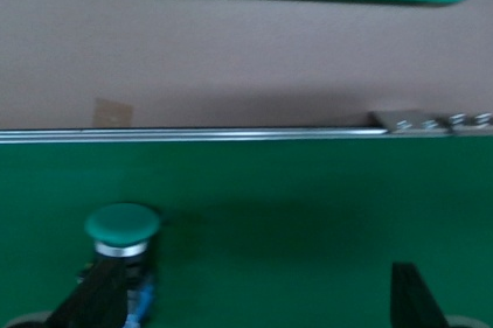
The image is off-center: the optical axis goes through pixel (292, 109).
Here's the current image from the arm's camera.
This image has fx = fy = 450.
Locate the green button in 3D relative to the camera. Output x, y, z in mm, where the axes are x right, y down, z forward.
Answer: [-100, 68, 264]
